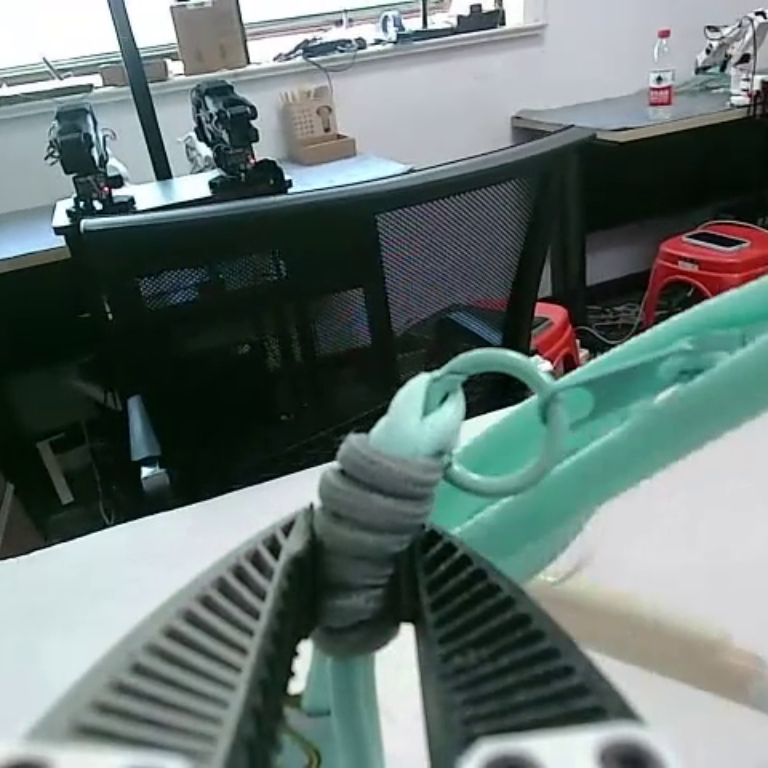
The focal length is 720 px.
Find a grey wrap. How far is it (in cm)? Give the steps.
Position in the image: (376, 495)
Edges: (330, 653), (387, 456)
Span in pixels = sqrt((387 - 330)**2 + (653 - 456)**2) = 205 px
Actual span ~ 3.4 cm
Distance = focal length * actual span / span in pixels = 720 * 3.4 / 205 = 11.9 cm
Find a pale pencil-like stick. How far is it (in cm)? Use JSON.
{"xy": [767, 688], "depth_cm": 31.2}
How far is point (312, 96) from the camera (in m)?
2.099
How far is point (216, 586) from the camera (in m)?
0.106
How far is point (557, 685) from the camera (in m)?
0.086
